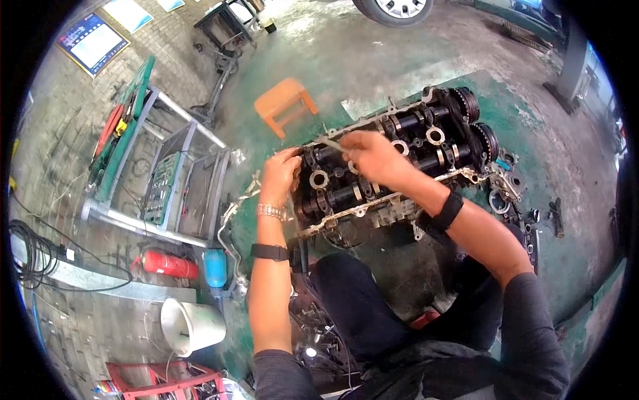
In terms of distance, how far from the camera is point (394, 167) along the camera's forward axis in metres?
0.25

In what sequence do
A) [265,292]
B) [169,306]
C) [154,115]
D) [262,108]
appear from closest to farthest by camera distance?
[265,292] → [169,306] → [262,108] → [154,115]

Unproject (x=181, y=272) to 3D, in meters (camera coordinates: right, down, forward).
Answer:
(-0.806, 0.395, 0.941)

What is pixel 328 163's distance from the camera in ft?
1.42

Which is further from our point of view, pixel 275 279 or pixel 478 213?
pixel 275 279

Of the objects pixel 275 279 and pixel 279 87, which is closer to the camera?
pixel 275 279

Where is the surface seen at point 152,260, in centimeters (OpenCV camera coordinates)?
(-95.5, 32.0, 84.2)

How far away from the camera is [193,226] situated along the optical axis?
111.9cm

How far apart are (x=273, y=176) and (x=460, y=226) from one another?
0.31 m

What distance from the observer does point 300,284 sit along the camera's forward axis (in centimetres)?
92.8

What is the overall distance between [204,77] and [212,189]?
5.701 feet

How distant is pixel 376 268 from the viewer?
2.688 ft

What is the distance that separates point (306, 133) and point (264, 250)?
1.00 meters

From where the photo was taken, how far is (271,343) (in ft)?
0.87

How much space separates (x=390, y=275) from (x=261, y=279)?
63.3cm

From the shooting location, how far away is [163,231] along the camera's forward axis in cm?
75.7

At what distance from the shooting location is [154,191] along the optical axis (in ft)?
2.81

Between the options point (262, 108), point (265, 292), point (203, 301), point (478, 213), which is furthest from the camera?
point (262, 108)

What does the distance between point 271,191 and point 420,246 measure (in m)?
0.69

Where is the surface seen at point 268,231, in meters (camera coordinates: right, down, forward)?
(-0.089, 0.045, 0.340)

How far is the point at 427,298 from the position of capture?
0.68m

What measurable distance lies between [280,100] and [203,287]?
3.843 ft

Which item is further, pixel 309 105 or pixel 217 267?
pixel 309 105
